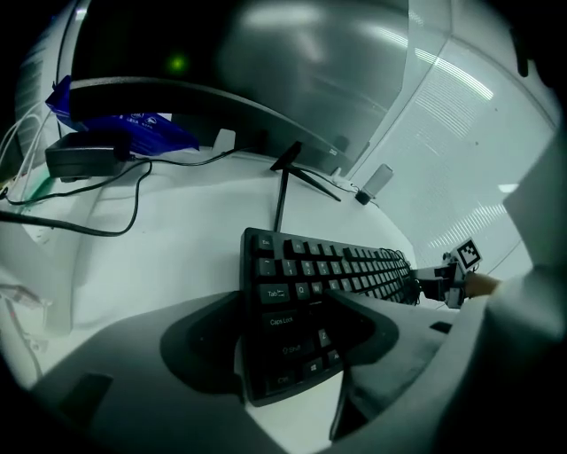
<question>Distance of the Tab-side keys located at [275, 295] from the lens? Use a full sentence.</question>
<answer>From the look of it, the Tab-side keys located at [275, 295] is 3.8 inches from the camera.</answer>
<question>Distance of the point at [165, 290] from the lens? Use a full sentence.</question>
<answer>From the look of it, the point at [165, 290] is 3.2 inches from the camera.</answer>
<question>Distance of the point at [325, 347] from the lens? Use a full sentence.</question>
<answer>From the look of it, the point at [325, 347] is 3.4 inches from the camera.</answer>
